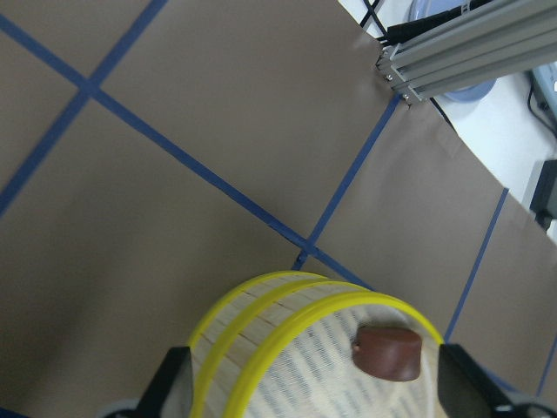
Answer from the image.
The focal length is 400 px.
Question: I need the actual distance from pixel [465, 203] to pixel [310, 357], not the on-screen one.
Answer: Approx. 324 mm.

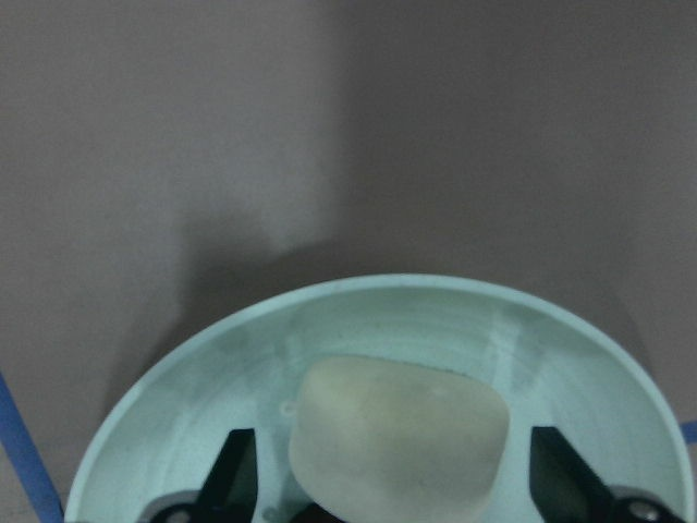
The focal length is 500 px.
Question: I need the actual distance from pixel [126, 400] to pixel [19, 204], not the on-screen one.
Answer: Approx. 65 mm.

